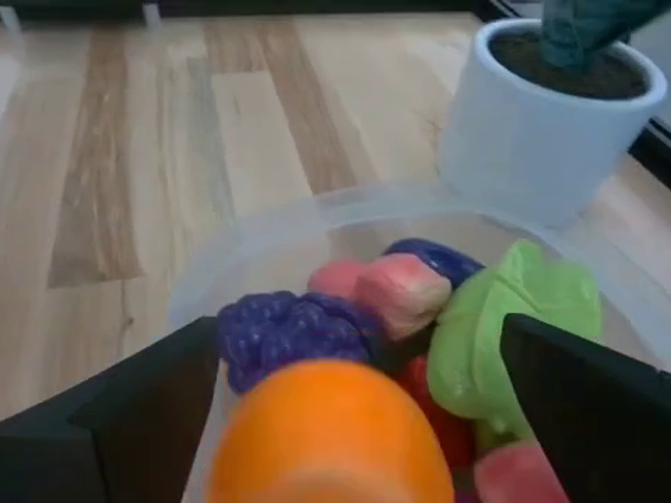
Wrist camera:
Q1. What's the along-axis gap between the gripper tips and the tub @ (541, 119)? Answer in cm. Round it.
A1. Around 12 cm forward.

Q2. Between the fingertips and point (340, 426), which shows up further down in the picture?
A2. In the picture, point (340, 426) appears further down.

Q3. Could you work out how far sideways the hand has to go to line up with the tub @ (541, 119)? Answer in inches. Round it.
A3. 4 in to the right, roughly.

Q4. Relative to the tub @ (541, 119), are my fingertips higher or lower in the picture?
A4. The fingertips are lower in the picture.

